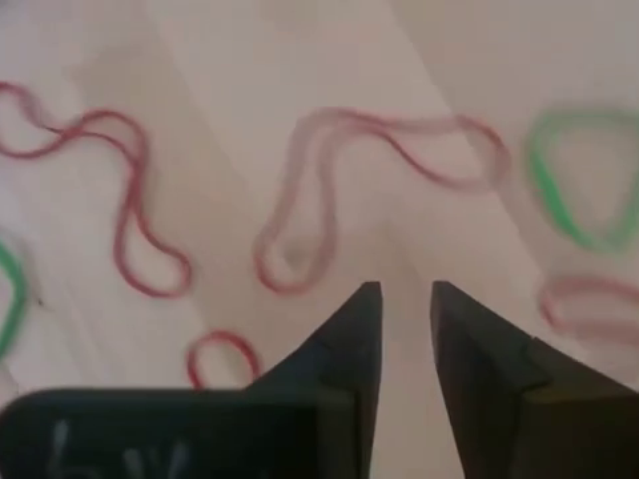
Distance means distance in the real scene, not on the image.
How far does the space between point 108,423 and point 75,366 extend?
20.1 centimetres

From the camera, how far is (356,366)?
73 mm

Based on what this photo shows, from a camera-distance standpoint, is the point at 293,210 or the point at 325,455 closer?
the point at 325,455

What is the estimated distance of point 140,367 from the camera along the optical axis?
0.20m

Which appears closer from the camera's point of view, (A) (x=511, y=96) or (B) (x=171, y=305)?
(A) (x=511, y=96)

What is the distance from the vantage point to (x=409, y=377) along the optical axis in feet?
0.61

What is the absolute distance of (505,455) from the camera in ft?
0.21

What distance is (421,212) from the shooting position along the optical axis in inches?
7.31

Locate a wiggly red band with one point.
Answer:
[358, 123]

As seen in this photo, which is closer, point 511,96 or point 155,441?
point 155,441

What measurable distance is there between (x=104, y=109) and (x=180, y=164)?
0.141 feet

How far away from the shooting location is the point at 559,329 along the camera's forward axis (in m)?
0.18

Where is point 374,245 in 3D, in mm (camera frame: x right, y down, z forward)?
(24, 3, 188)

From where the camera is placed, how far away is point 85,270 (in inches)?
8.09

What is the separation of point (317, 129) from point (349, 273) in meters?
0.07

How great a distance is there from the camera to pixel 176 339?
201 millimetres

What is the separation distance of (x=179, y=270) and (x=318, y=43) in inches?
4.66

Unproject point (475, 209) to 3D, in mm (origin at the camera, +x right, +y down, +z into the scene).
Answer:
(68, -13, 182)
